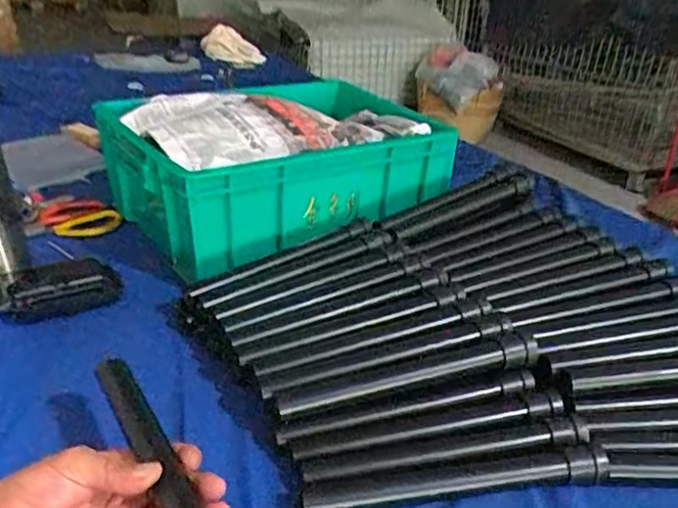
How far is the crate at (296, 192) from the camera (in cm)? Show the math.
Edges: (109, 186), (457, 151)
Actual span ≈ 47.7 cm
Span in the image = √((457 - 109)² + (186 - 151)²) = 350 px
Focal length ≈ 610 px
Depth = focal length × actual span / span in the image = 610 × 47.7 / 350 = 83.1 cm
